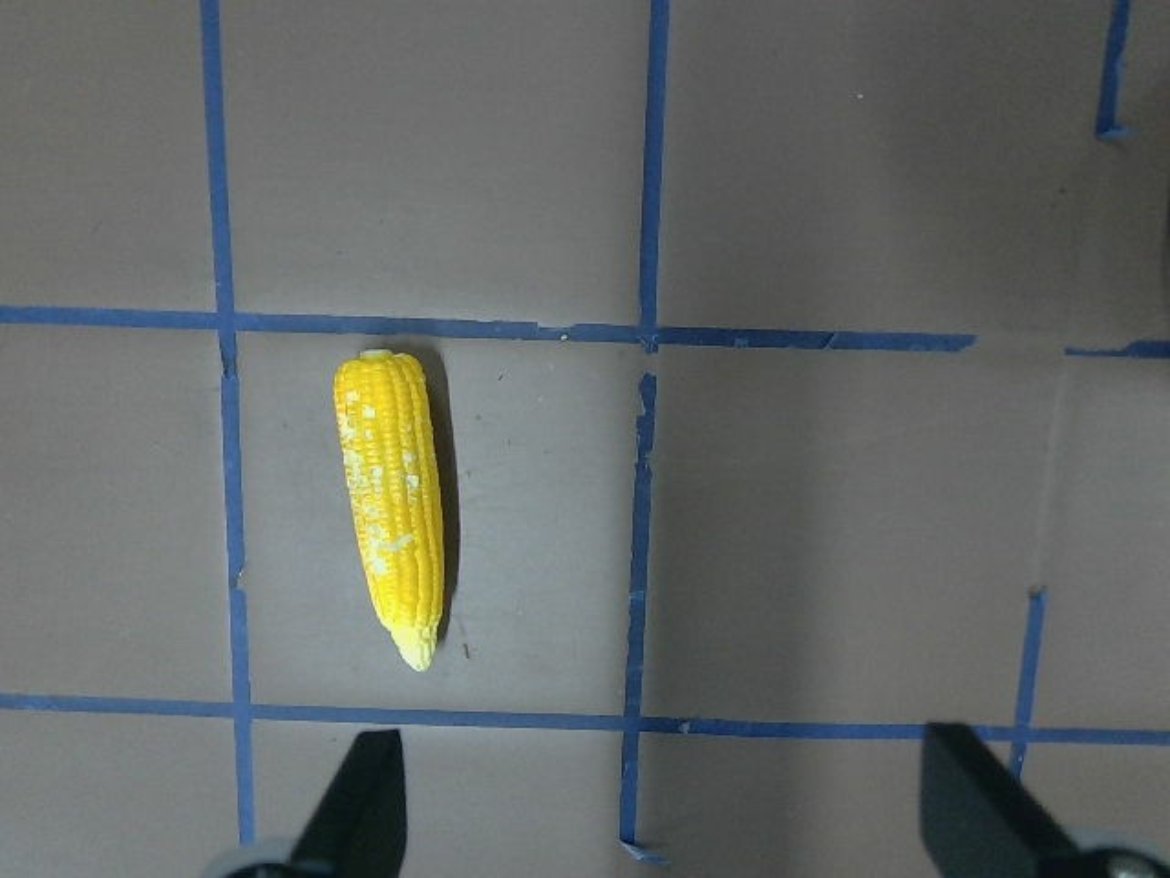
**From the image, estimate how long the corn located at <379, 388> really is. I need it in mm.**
184 millimeters

